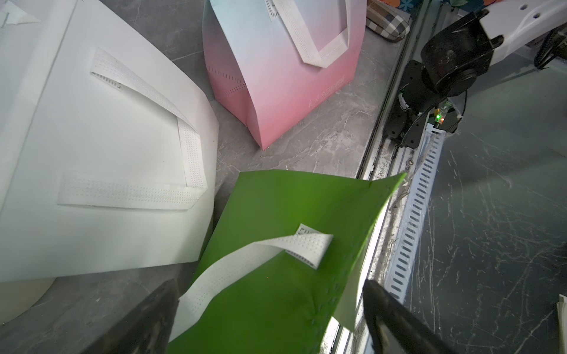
Q1. Is the white bag at (109, 196) leftwards compared to the claw?
A1. yes

Q2. Forward gap along the approach axis between gripper tips and the white bag at (109, 196)?
A2. 91 mm

